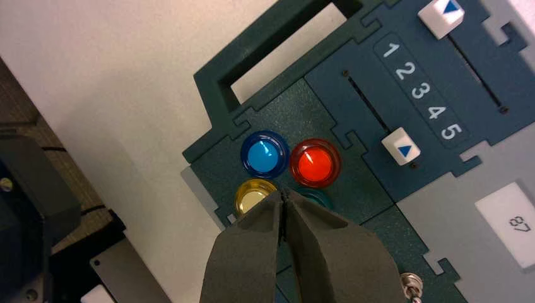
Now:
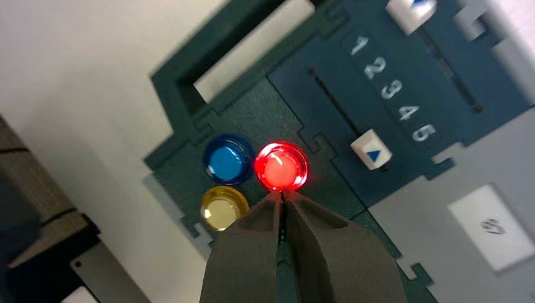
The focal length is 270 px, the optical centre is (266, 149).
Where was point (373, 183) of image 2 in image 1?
[402, 178]
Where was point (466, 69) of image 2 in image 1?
[493, 72]
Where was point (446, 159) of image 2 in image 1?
[473, 157]
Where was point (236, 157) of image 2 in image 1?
[272, 152]
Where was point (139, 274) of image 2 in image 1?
[160, 270]
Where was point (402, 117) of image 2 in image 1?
[430, 116]
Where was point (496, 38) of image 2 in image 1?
[521, 43]
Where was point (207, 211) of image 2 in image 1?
[242, 202]
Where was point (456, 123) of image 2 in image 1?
[483, 123]
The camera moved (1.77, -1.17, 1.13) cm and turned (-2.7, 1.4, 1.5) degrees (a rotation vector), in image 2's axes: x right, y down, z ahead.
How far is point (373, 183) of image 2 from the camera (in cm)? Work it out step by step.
Same point in image 1: (402, 178)
Lens distortion: small
Corrected for the turn = (402, 178) rotated by (2.7, -1.4, -1.5) degrees = (394, 161)
Parallax in y = 161 - 183 = -22 px
Pixels from centre = 161 - 149 = 12 px
Depth = (focal length * move down - pixels from centre * move ahead) / parallax = (270 * (-1.17) - 12 * 1.13) / (-22) = (-315.9 - 13.56) / (-22) = -329.46 / (-22) = 15.0 cm
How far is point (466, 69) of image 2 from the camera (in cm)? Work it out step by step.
Same point in image 1: (493, 72)
Lens distortion: small
Corrected for the turn = (493, 72) rotated by (2.7, -1.4, -1.5) degrees = (483, 54)
Parallax in x = 483 - 466 = 17 px
Pixels from centre = 483 - 266 = 217 px
Depth = (focal length * move right - pixels from centre * move ahead) / parallax = (270 * 1.77 - 217 * 1.13) / 17 = (477.9 - 245.21) / 17 = 232.69 / 17 = 13.7 cm
